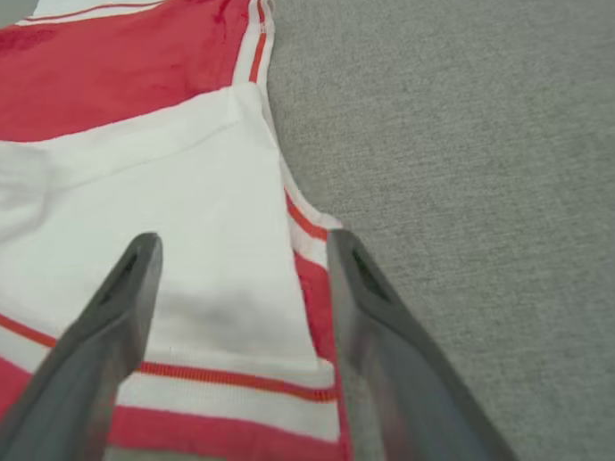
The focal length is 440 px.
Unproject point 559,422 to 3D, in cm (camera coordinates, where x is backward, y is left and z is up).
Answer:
(-12.2, -6.1, -4.7)

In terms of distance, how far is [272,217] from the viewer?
14.3cm

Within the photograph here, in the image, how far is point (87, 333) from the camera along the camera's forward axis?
0.243 ft

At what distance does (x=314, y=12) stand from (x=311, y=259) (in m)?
0.157

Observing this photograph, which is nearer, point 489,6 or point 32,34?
point 489,6

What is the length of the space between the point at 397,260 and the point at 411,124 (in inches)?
2.37

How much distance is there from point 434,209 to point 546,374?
0.184ft

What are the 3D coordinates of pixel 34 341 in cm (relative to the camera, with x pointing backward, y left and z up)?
(-13.2, 8.8, -3.7)

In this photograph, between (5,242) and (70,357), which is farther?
(5,242)

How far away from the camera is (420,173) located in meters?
0.165

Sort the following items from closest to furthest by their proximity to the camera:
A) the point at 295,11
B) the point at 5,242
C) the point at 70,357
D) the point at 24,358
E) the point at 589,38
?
the point at 70,357 → the point at 24,358 → the point at 5,242 → the point at 589,38 → the point at 295,11

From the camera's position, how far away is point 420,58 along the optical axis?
199mm

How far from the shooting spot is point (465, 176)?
16.2 cm

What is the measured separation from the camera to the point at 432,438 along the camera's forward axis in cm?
6.8

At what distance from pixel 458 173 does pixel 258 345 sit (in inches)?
3.59

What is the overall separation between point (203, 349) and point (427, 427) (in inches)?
2.98

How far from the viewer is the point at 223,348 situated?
12.8 centimetres

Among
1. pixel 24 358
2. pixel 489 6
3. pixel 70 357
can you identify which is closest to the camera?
pixel 70 357

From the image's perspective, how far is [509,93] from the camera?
181mm

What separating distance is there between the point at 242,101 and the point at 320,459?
0.129 meters

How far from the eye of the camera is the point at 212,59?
0.678 feet

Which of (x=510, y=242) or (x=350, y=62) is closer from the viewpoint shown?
(x=510, y=242)

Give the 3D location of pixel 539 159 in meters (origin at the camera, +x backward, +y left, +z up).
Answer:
(-0.162, -0.077, 0.024)
